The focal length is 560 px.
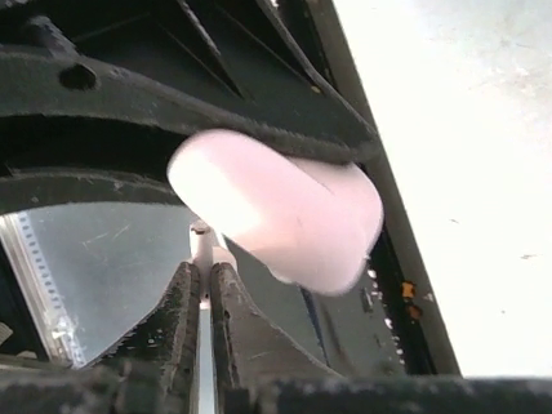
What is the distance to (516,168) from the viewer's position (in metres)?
0.281

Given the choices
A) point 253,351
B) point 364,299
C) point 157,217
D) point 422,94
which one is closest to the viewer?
point 253,351

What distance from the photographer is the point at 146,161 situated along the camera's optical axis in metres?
0.168

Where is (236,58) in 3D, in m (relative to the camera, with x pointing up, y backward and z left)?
(0.043, -0.161, 0.012)

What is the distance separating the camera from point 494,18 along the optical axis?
10.43 inches

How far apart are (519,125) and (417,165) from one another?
56 mm

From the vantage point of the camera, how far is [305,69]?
162mm

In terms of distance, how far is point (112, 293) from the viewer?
57.7 centimetres

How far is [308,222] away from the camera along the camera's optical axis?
0.127 m

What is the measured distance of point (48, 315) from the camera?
0.707 meters

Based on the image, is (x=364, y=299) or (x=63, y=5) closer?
(x=63, y=5)

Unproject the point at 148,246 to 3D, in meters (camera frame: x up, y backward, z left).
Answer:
(-0.037, -0.502, 0.118)

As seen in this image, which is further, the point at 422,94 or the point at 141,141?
the point at 422,94

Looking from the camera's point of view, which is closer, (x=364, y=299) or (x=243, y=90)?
(x=243, y=90)

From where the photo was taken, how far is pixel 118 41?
15.0 centimetres

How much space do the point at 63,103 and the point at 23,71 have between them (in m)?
0.014

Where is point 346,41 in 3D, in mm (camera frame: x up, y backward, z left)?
(92, -316, -38)

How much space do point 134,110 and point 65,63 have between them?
0.83 inches

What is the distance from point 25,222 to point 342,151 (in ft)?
2.002

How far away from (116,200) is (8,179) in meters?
0.033

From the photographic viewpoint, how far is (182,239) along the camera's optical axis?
1.534ft

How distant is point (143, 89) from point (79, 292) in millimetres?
541

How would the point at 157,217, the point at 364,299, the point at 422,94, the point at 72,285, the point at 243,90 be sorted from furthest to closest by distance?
1. the point at 72,285
2. the point at 157,217
3. the point at 364,299
4. the point at 422,94
5. the point at 243,90
